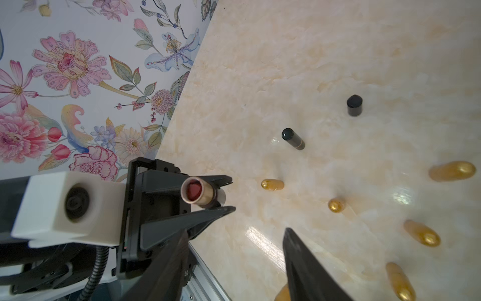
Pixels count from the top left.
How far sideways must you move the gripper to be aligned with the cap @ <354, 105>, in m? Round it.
Approximately 0.18 m right.
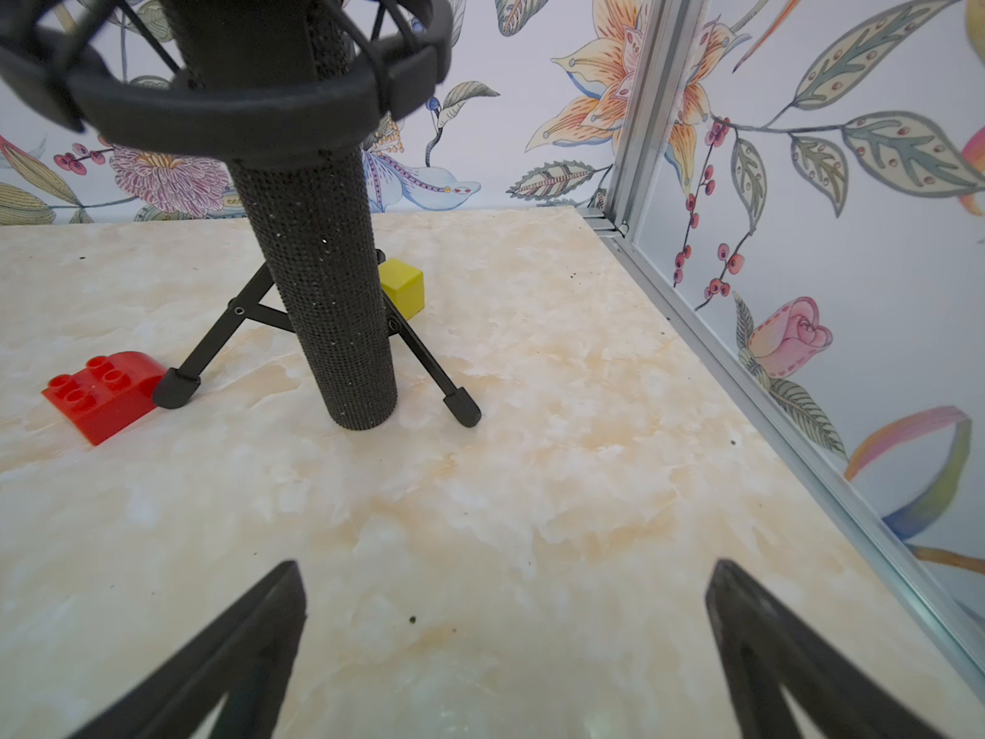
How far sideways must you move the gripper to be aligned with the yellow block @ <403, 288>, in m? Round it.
Approximately 0.07 m left.
